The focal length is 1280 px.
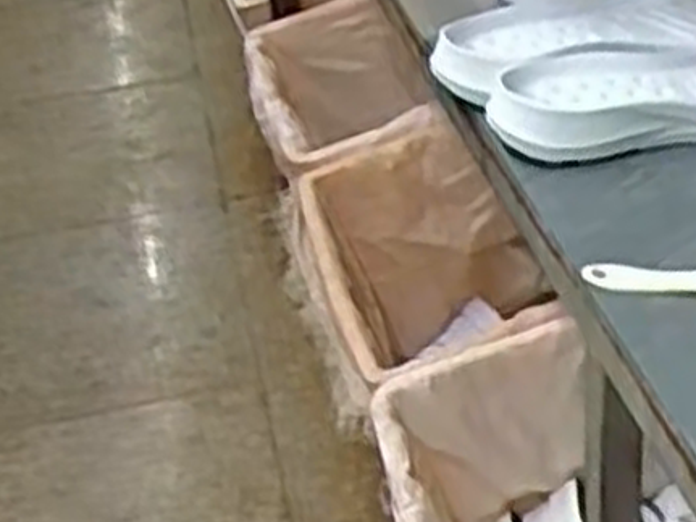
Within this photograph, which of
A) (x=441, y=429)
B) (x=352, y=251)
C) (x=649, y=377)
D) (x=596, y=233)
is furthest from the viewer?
(x=352, y=251)

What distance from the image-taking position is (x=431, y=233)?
180.6 centimetres

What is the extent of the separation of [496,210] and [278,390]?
665 mm

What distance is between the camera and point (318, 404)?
7.389 feet

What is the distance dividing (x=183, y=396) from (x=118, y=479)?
189 millimetres

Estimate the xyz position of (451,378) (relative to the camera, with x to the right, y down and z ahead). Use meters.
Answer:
(0.114, 0.130, 1.405)

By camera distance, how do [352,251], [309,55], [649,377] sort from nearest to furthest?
[649,377] → [352,251] → [309,55]

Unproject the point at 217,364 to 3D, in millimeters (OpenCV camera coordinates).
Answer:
(-231, 184, 2293)

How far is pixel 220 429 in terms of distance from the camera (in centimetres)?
214.5

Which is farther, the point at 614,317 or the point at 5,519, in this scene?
the point at 5,519

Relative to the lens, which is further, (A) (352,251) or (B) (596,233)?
(A) (352,251)

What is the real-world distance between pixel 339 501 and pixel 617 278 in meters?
1.314

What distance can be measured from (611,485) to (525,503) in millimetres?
683

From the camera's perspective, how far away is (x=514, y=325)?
140.6cm

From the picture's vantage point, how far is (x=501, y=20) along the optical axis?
3.281 feet

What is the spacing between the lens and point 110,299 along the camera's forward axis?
2507 millimetres

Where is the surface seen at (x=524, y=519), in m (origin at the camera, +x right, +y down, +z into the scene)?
(0.211, 0.310, 1.518)

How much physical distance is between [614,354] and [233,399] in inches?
60.33

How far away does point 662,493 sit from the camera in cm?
148.8

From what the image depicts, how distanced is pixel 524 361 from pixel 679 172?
555mm

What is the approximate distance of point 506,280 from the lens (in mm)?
1853

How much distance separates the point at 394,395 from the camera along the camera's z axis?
138.8 centimetres

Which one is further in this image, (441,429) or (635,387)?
(441,429)
